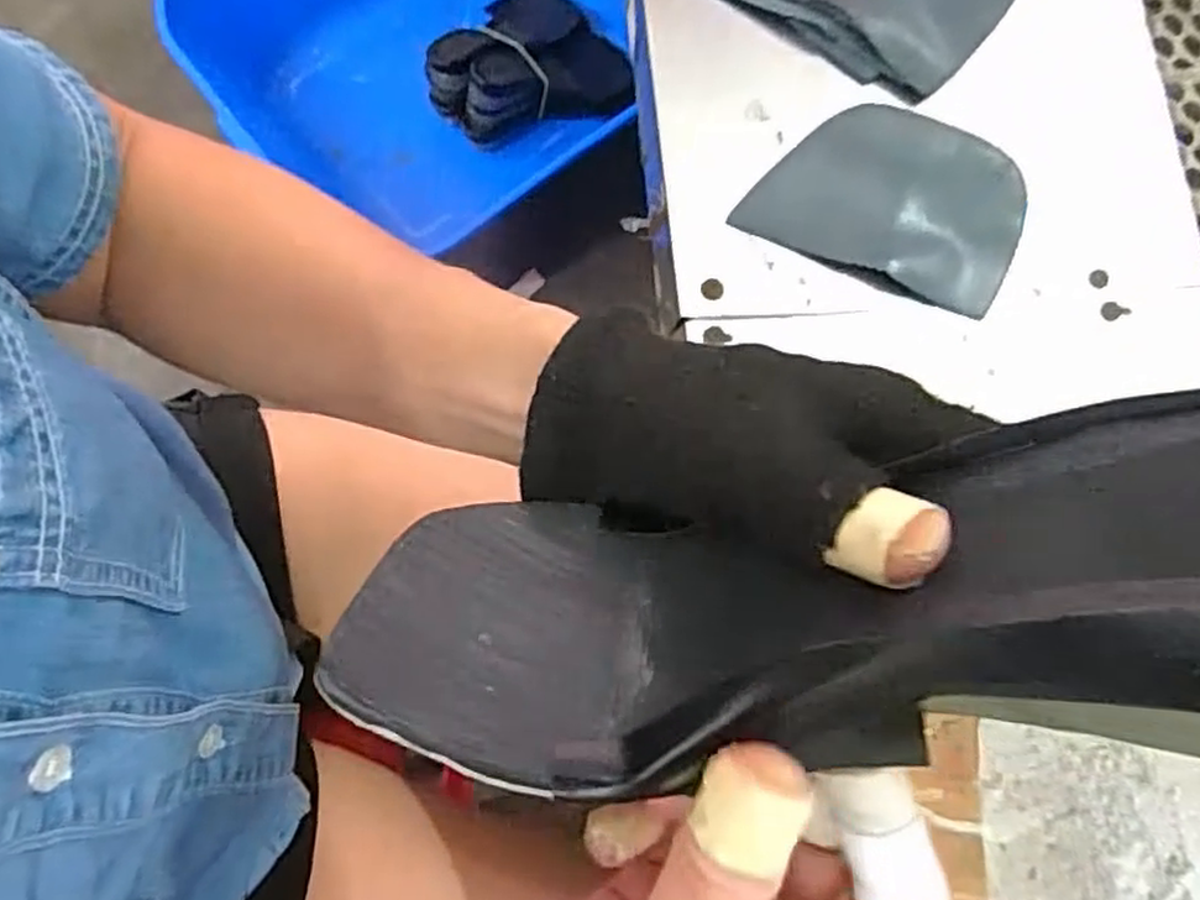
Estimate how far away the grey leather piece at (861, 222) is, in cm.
38.0
